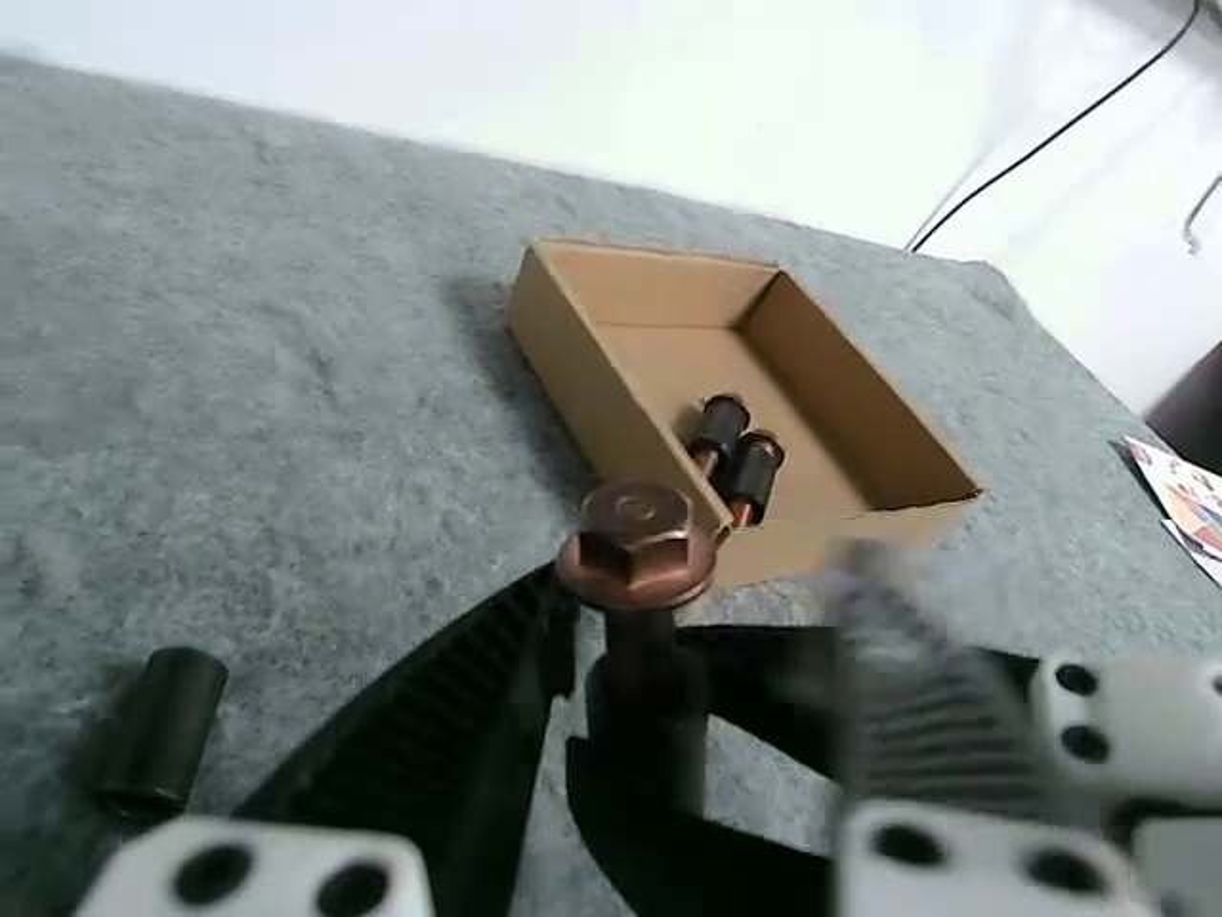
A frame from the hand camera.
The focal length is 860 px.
the loose sleeve real width ... 0.018m
